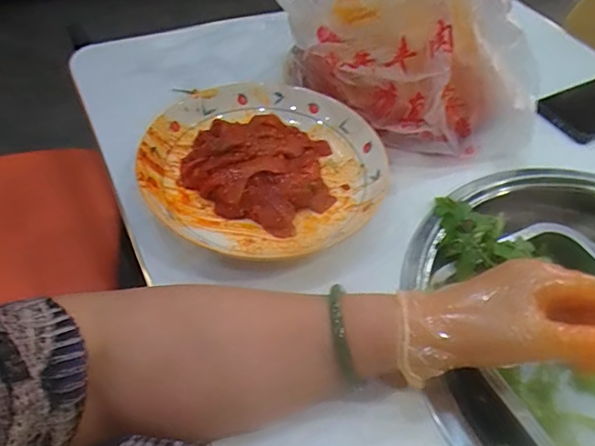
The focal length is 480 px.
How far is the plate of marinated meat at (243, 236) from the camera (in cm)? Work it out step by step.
Opposite edges: (134, 171), (388, 171)
True size: about 24.6 cm
Size in pixels = 388 - 134 = 254 px
Depth = focal length * true size / size in pixels = 480 * 24.6 / 254 = 46.5 cm
